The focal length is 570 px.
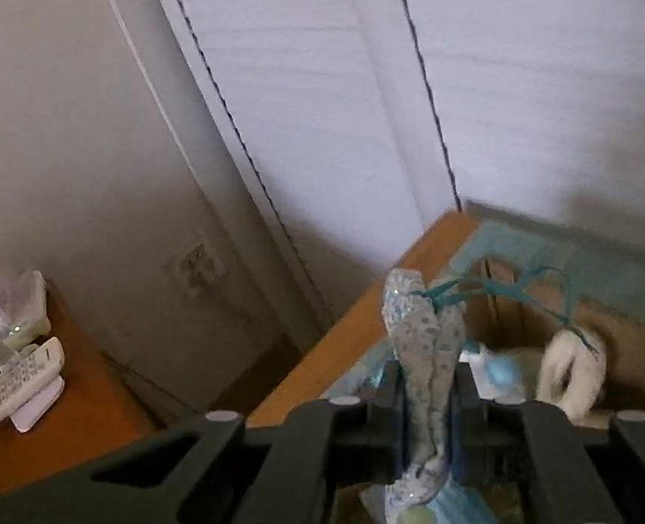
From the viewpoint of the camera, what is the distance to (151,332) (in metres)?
0.885

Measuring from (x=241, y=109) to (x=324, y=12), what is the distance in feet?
0.948

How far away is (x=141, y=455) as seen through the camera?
0.275ft

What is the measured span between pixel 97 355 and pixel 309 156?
0.333m

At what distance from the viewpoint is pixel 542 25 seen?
27.9 cm

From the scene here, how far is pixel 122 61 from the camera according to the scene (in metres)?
0.711

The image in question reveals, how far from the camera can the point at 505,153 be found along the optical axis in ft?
1.216

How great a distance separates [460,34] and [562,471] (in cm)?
31.5

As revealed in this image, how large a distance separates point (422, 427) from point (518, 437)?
36 mm

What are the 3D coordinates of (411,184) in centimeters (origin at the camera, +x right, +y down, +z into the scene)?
(7.4, -6.6, 47.1)

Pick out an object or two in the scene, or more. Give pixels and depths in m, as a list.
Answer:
- phone handset (21, 383): 0.504 m
- wooden side table (55, 414): 0.499 m

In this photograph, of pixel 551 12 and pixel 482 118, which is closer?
pixel 551 12

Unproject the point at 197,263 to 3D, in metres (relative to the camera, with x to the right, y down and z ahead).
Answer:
(-0.203, 0.003, 0.898)

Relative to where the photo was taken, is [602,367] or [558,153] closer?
[602,367]

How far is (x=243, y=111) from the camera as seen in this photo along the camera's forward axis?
2.388 feet

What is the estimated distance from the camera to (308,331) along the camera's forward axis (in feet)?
3.520

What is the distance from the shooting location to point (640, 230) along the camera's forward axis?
1.048ft

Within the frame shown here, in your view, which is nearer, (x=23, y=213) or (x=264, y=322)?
(x=23, y=213)
